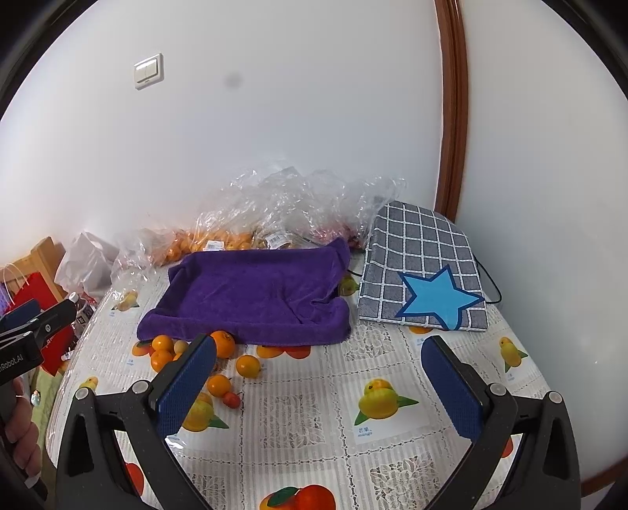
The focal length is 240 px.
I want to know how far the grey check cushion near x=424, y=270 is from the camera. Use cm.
The camera is 44.3 centimetres from the grey check cushion near x=424, y=270.
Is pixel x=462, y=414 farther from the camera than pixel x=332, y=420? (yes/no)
no
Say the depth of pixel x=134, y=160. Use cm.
It's about 48.4 centimetres away.
